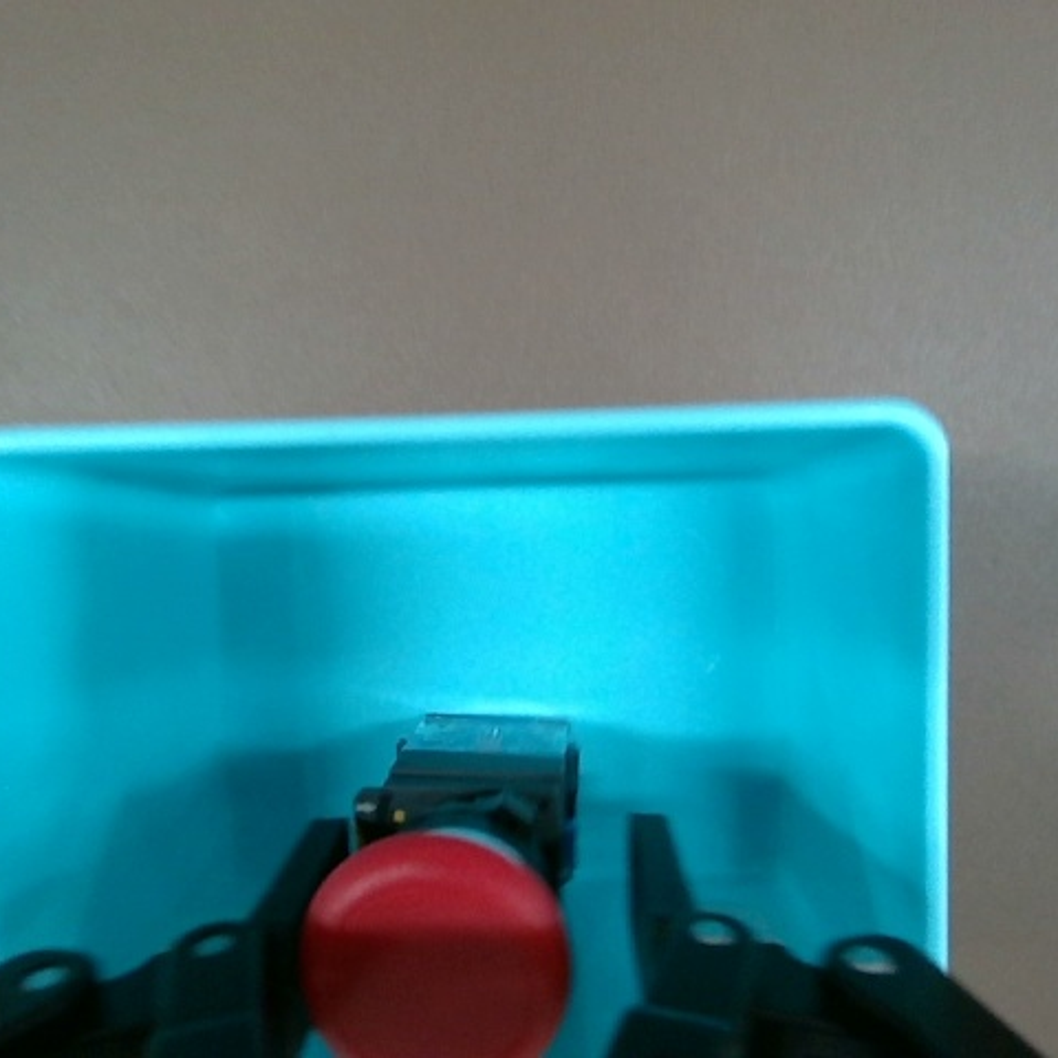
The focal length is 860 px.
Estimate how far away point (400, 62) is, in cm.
18.3
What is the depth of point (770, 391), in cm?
18.3
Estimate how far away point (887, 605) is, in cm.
13.4
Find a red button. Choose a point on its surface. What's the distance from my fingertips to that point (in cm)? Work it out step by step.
Where the fingertips would meet: at (491, 861), depth: about 16.4 cm
Red button: at (437, 957), depth: about 11.2 cm
Ahead = object depth - fingertip depth = 11.2 - 16.4 = -5.2 cm
Right of the fingertips: about -0.4 cm
Down from the fingertips: about -0.7 cm
Total distance = sqrt(ahead^2 + right^2 + down^2) = sqrt((-5.2)^2 + (-0.4)^2 + (-0.7)^2) = 5.3 cm
